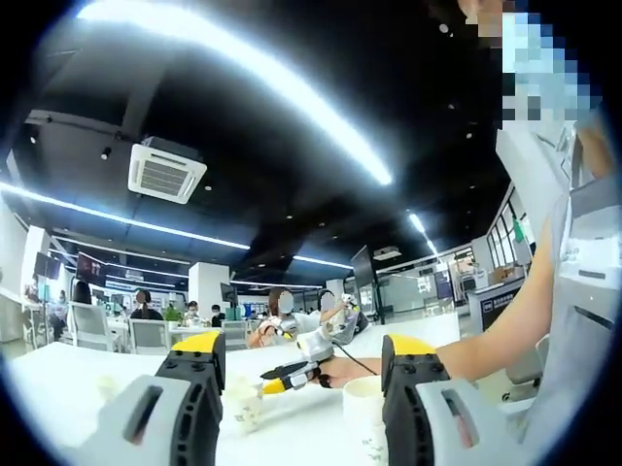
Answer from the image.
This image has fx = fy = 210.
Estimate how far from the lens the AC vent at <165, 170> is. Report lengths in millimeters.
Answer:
1779 mm
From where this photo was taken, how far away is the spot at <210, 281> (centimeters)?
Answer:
541 cm
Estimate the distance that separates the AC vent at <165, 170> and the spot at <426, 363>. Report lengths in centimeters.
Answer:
254 cm
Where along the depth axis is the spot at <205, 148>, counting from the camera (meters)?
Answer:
1.90 m
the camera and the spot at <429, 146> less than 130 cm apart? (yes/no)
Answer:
no
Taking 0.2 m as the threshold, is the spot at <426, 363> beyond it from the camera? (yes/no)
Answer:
no
